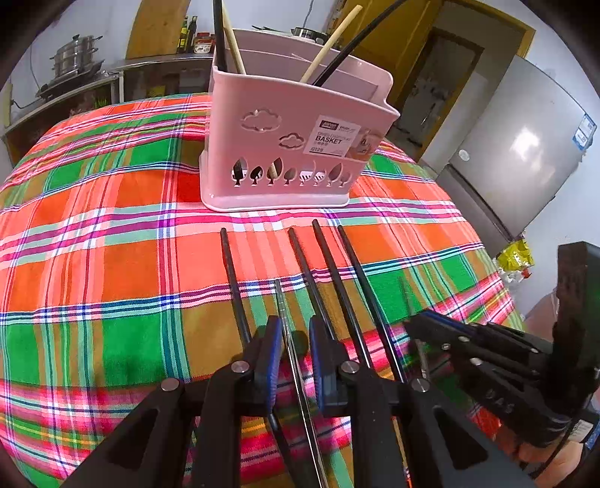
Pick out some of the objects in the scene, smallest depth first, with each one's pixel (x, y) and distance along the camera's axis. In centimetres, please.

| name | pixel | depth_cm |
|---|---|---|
| pink plastic basket | [275, 140] | 14.4 |
| black chopstick | [353, 326] | 14.8 |
| black chopstick | [318, 306] | 15.0 |
| black chopstick | [379, 320] | 16.0 |

